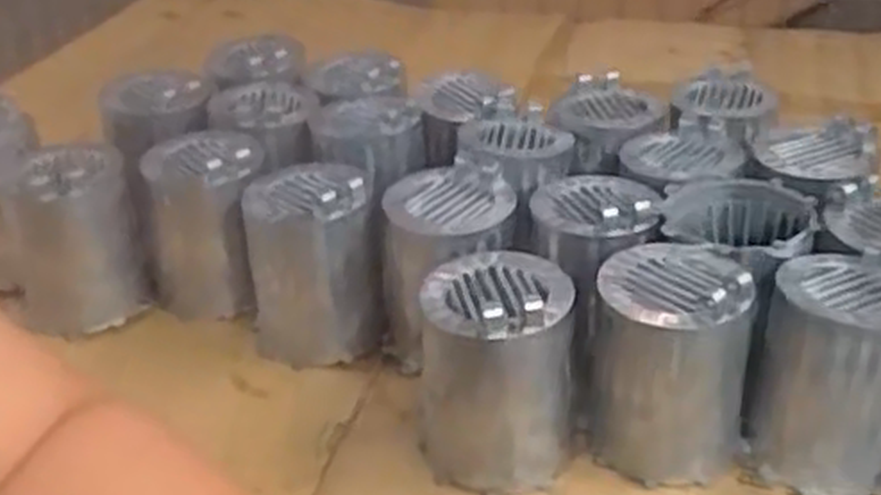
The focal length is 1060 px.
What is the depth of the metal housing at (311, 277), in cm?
74.7
